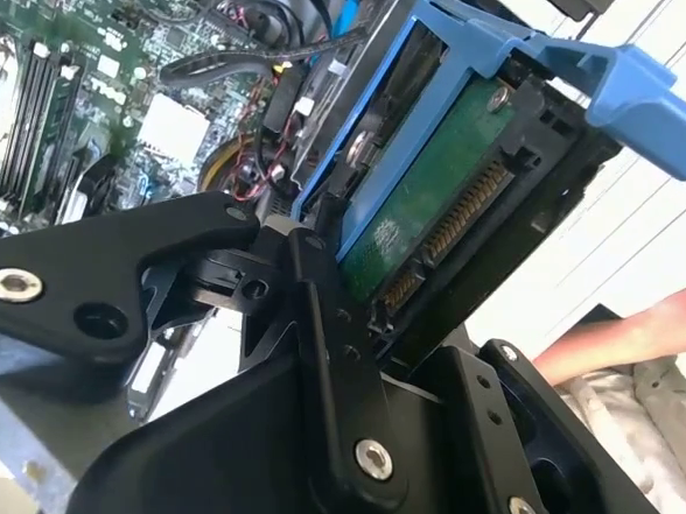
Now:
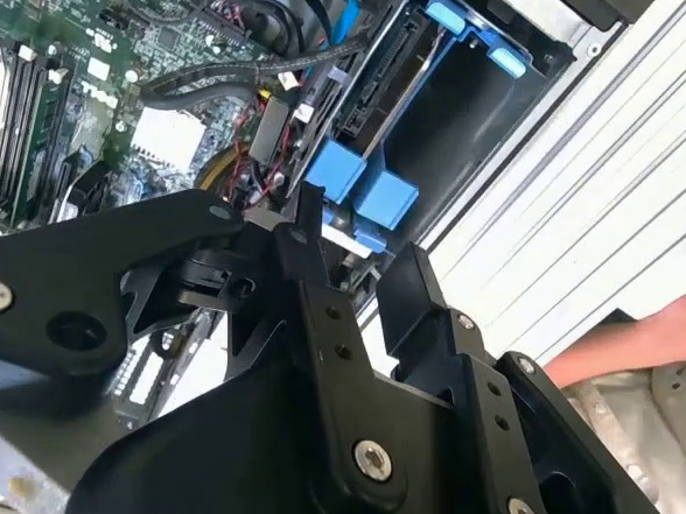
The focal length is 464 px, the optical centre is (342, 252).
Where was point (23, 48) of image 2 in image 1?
[38, 45]
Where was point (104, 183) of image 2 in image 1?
[111, 176]
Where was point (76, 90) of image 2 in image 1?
[86, 86]
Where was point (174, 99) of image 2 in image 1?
[191, 78]
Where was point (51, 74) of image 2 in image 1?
[64, 70]
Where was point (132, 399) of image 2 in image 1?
[134, 387]
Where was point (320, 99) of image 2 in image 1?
[320, 92]
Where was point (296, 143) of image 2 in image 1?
[297, 134]
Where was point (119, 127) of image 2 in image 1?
[126, 122]
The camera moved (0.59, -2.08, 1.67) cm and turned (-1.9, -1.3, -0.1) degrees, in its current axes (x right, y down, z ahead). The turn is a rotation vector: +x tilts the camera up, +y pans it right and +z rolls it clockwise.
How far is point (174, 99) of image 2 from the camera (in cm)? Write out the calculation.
In image 1: (191, 78)
Lens distortion: small
With the camera's turn undone = (191, 78) rotated by (1.9, 1.3, 0.1) degrees = (201, 61)
Parallax in y = 61 - 99 = -38 px
Pixels from centre = 61 - 252 = -191 px
Depth = (focal length * move down - pixels from centre * move ahead) / parallax = (464 * (-2.08) - (-191) * 1.67) / (-38) = (-965.12 - (-318.97)) / (-38) = -646.15 / (-38) = 17.0 cm
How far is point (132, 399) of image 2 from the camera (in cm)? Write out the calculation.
In image 1: (134, 387)
Lens distortion: small
With the camera's turn undone = (134, 387) rotated by (1.9, 1.3, 0.1) degrees = (148, 369)
Parallax in y = 369 - 399 = -30 px
Pixels from centre = 369 - 252 = 117 px
Depth = (focal length * move down - pixels from centre * move ahead) / parallax = (464 * (-2.08) - 117 * 1.67) / (-30) = (-965.12 - 195.39) / (-30) = -1160.51 / (-30) = 38.7 cm
